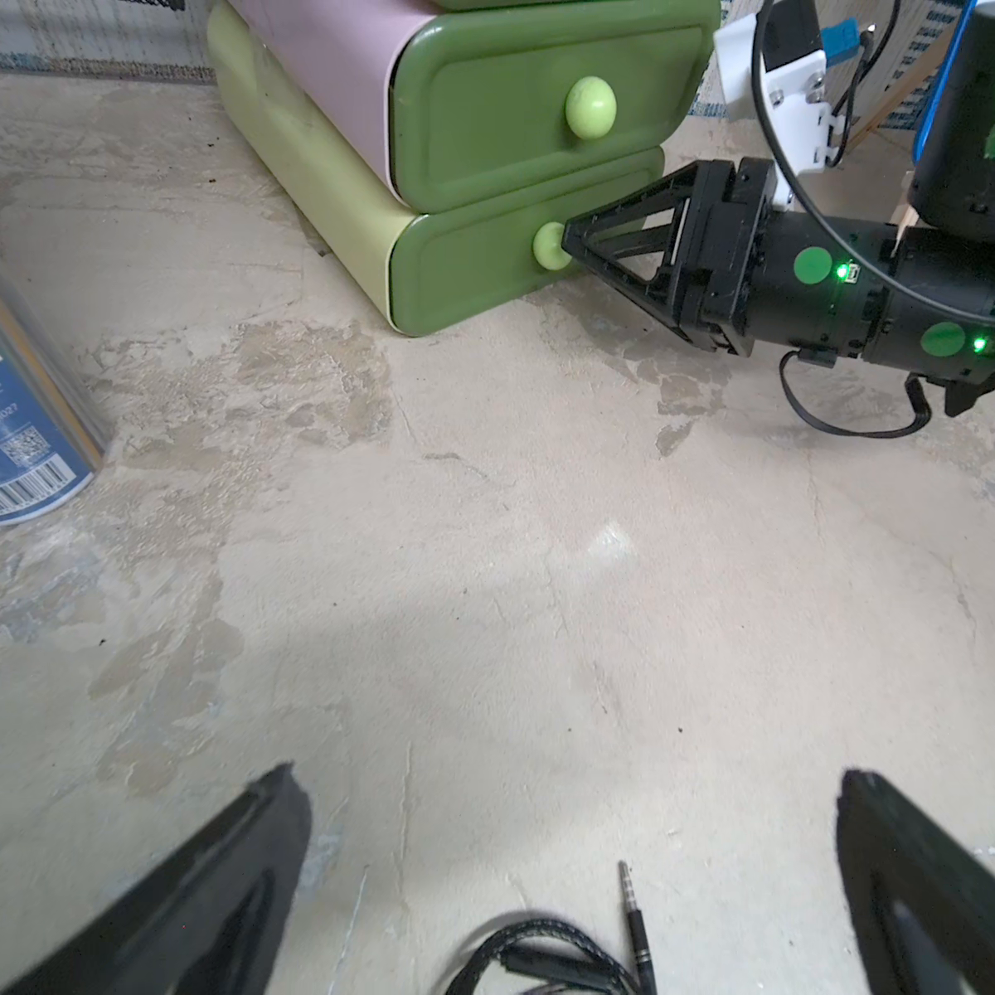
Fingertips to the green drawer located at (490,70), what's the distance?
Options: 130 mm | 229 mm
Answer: 229 mm
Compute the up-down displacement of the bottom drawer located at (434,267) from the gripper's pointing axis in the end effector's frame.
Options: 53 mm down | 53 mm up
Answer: 53 mm up
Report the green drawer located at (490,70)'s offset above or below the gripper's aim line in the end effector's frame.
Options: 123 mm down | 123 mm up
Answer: 123 mm up
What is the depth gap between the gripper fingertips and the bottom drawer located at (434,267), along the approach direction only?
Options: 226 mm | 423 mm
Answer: 226 mm
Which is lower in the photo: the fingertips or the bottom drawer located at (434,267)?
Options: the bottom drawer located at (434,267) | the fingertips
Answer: the fingertips
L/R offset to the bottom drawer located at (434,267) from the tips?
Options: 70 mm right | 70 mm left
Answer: 70 mm left
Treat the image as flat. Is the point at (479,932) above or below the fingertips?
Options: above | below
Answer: below
